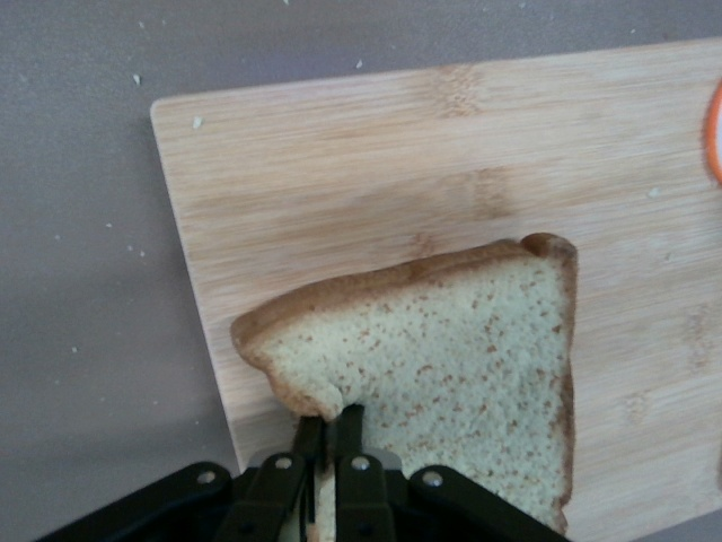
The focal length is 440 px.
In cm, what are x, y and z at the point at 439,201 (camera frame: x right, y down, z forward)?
(2.7, -2.6, 15.7)

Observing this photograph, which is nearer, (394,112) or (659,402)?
(394,112)

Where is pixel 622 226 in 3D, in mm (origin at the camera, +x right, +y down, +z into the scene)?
(106, -19, 177)

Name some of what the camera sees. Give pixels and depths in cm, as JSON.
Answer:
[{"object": "wooden cutting board", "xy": [372, 157], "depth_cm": 14.8}]

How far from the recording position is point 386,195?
152mm

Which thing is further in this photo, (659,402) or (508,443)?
(659,402)

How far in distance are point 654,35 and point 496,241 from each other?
109 millimetres

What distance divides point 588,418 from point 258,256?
165 millimetres

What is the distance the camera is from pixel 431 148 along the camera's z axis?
0.152 m

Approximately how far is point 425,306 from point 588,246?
0.078 m

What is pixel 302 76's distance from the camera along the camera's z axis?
0.150 m

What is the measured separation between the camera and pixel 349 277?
15.5 cm

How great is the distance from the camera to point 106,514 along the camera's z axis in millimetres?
97

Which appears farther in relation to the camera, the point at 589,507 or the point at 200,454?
the point at 589,507

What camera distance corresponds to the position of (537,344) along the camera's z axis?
0.514ft

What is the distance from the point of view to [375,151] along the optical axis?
5.82 inches

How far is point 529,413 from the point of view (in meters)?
0.163

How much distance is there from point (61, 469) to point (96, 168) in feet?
0.372
